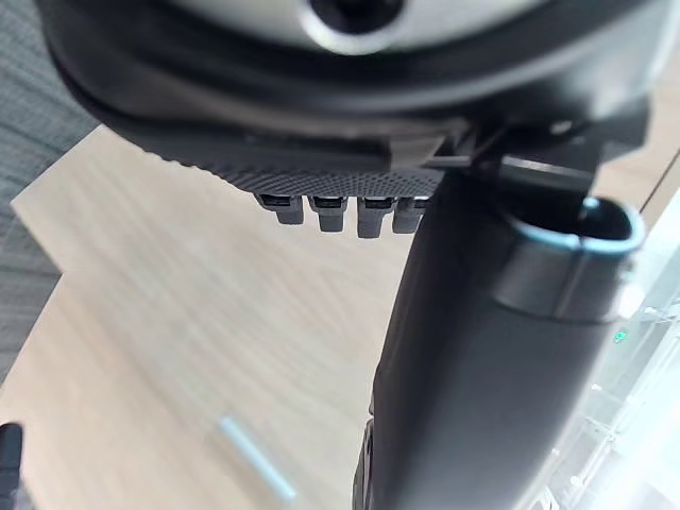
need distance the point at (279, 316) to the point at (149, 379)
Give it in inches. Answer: Estimated: 10.4 inches.
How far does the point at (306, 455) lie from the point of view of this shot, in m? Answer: It's 0.402 meters away.
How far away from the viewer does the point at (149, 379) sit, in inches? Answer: The point at (149, 379) sits about 20.3 inches away.
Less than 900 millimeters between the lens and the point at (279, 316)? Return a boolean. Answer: true
